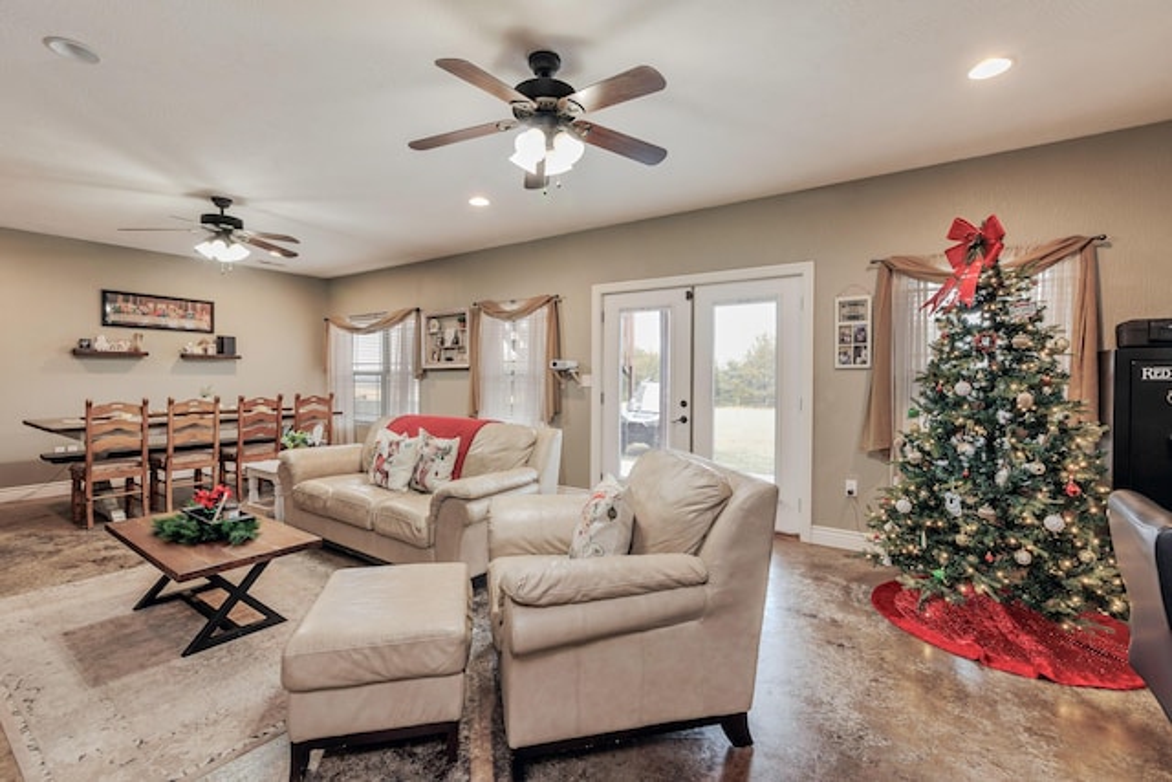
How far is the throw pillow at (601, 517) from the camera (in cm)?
196.1
